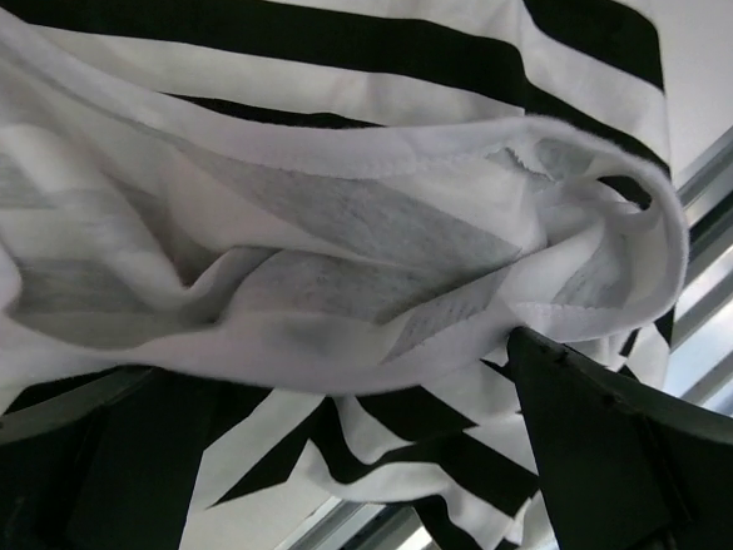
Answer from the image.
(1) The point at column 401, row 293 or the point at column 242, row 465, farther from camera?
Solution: the point at column 242, row 465
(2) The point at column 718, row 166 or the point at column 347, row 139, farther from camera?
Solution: the point at column 718, row 166
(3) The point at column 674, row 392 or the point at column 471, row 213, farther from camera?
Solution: the point at column 674, row 392
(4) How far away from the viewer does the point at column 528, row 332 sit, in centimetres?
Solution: approx. 14.2 centimetres
